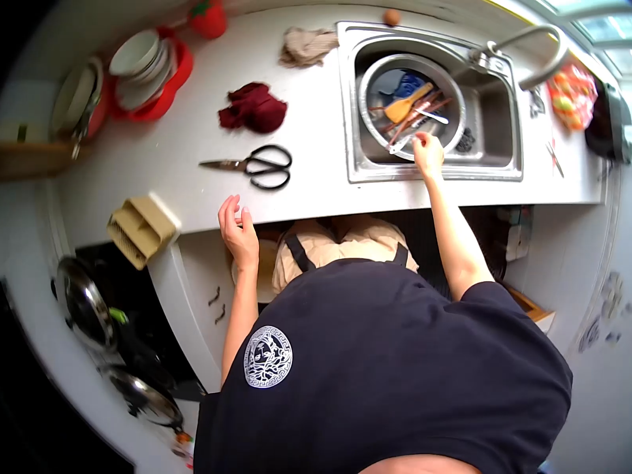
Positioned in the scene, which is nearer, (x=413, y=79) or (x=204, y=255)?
(x=413, y=79)

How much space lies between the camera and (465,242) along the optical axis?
14.18 inches

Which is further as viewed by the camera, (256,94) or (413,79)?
(413,79)

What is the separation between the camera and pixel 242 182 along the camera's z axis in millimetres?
539

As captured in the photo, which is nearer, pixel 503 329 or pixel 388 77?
pixel 503 329

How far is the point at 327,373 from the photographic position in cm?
18.5

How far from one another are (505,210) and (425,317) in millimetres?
1447

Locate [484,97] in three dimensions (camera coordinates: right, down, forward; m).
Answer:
(0.547, -0.479, 0.570)

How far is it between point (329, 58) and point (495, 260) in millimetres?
1648

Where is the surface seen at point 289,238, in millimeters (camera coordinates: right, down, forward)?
(-70, 3, 640)

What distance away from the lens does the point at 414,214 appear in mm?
884

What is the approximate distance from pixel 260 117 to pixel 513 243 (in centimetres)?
155.1

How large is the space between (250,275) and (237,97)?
384mm

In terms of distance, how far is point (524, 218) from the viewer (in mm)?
1119

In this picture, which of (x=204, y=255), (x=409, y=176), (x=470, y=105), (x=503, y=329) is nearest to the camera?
(x=503, y=329)

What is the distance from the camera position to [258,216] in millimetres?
565

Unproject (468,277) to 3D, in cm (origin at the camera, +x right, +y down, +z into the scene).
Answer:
(23.6, 6.3, 32.1)

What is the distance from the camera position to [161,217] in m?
0.50

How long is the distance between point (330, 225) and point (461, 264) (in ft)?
1.53

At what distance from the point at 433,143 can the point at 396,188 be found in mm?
145

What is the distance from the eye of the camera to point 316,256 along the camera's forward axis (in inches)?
18.70

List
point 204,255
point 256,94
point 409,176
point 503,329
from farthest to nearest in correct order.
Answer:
point 204,255
point 409,176
point 256,94
point 503,329

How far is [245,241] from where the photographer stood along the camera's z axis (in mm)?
443
